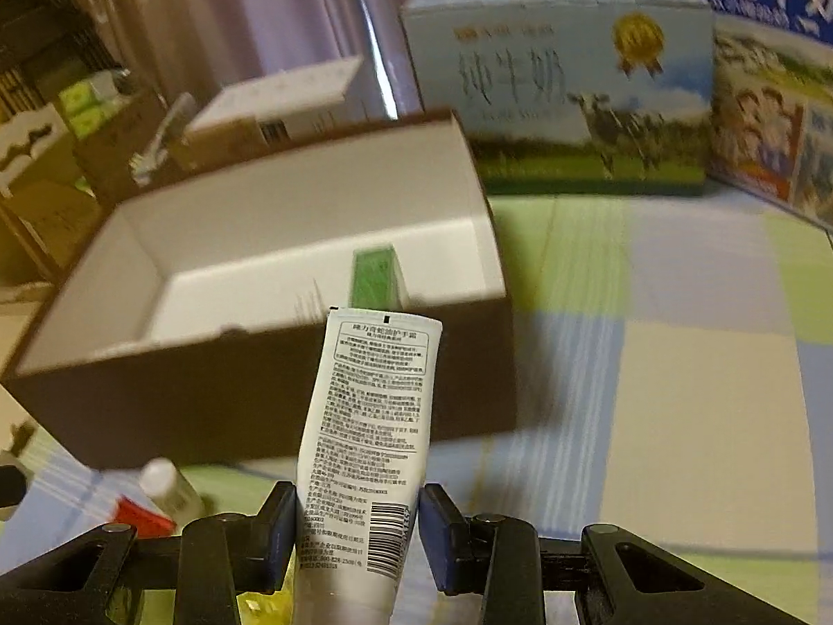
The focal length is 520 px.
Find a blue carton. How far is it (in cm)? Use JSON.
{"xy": [581, 87], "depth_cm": 36.0}
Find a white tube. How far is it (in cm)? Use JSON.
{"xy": [365, 441], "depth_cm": 12.8}
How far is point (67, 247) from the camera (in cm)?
110.3
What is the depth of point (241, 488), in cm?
33.6
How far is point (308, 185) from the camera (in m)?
0.439
